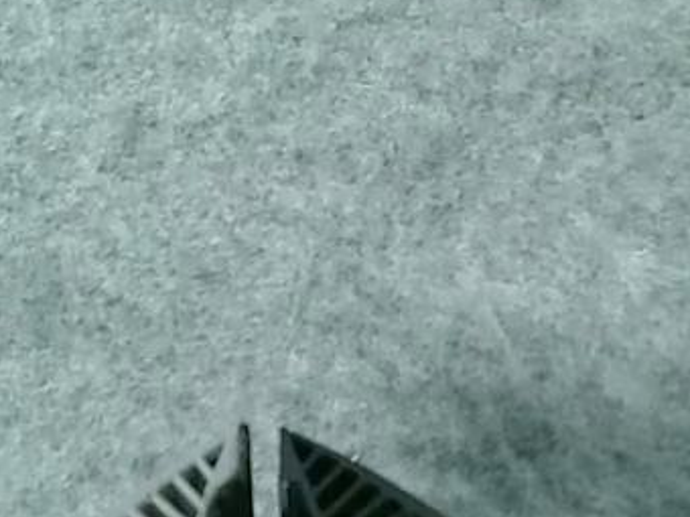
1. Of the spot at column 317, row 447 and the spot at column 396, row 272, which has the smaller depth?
spot at column 317, row 447
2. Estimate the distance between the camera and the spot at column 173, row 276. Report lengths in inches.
6.6
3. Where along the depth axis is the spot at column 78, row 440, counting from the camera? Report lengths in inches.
6.4
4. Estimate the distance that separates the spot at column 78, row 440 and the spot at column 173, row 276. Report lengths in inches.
1.3
